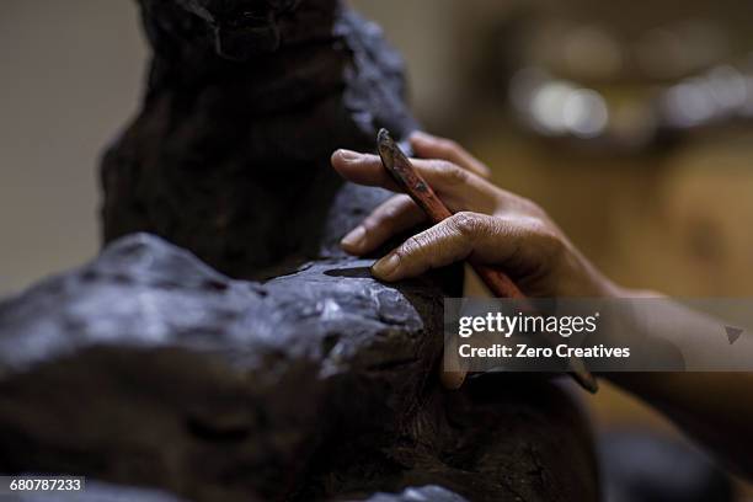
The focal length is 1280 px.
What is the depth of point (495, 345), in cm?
72.7
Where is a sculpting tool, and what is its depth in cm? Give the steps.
Position in the image: (443, 213)
Endpoints: (377, 139), (596, 390)
Span in the image = √((596 - 377)² + (390 - 139)²) = 333 px
True span ≈ 18.5 cm
Depth = focal length × true span / span in the image = 1280 × 18.5 / 333 = 71.1 cm
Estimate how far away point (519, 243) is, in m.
0.731
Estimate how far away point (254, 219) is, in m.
0.843
